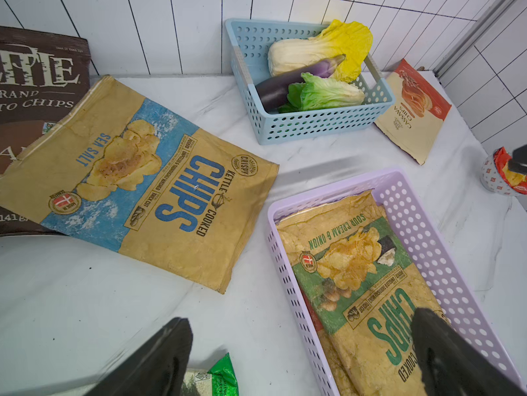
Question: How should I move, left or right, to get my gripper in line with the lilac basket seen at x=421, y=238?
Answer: Confirmed: right.

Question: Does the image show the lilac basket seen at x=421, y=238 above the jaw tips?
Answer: Yes.

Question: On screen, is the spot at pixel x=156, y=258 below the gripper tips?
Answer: No.

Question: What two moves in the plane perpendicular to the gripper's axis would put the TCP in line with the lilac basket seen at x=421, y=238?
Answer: You'd move 8.6 inches right and 5.2 inches down.

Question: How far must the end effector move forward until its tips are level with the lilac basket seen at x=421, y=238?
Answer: 9.3 inches.

